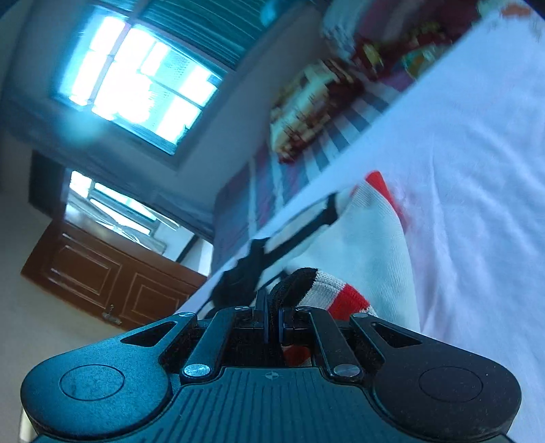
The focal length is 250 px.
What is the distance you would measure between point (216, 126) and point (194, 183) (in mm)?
491

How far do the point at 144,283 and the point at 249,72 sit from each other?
2027 mm

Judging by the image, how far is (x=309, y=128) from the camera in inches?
38.83

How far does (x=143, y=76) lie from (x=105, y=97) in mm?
368

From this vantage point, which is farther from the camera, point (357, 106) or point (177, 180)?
point (177, 180)

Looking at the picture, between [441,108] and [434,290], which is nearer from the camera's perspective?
[434,290]

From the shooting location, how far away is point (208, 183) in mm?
1866

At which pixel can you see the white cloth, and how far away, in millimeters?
(371, 239), 204 millimeters

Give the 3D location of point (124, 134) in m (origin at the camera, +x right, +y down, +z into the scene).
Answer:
(-1.105, -0.759, 1.532)

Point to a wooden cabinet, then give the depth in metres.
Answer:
[102, 273], 1.964 metres

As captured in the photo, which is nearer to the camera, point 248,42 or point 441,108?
point 441,108

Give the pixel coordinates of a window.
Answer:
(136,82)

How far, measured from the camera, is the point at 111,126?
1.467 m

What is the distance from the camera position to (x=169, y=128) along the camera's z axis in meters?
1.649

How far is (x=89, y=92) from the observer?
1279 millimetres

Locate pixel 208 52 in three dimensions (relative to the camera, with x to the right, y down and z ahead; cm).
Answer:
(-42.3, -119.3, 129.3)

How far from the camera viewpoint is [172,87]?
1457 millimetres

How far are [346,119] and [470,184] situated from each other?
834 millimetres

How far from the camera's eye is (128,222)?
3.566 metres

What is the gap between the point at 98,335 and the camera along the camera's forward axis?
1672 mm
